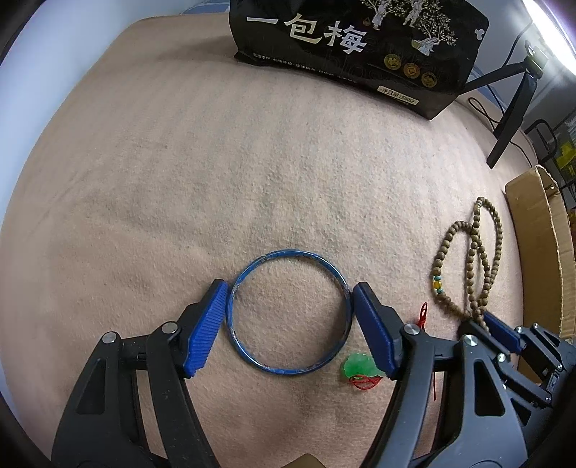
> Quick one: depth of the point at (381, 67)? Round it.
0.15 m.
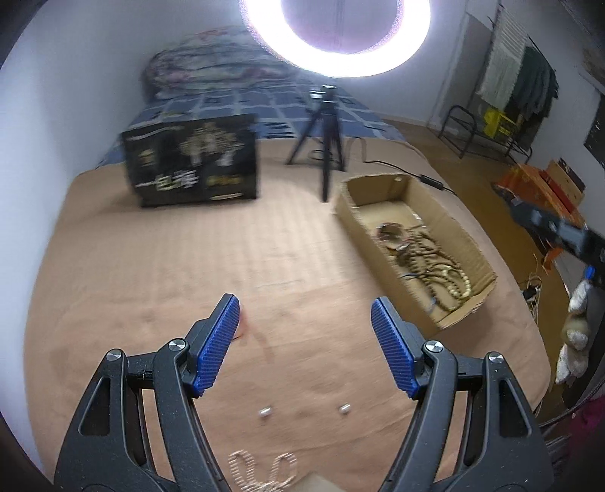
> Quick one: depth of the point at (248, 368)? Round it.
0.22 m.
